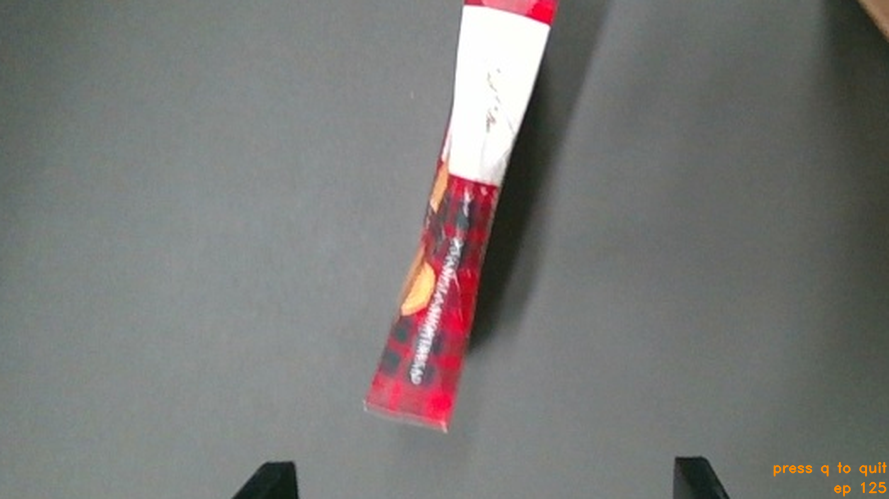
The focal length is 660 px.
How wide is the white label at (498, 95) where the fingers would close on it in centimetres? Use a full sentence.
A gripper closing on the white label at (498, 95) needs an opening of about 3.2 cm.
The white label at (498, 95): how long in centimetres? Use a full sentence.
The physical length of the white label at (498, 95) comes to roughly 7.1 cm.
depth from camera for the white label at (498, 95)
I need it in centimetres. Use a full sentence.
The white label at (498, 95) appears at a camera distance of 28.1 cm.
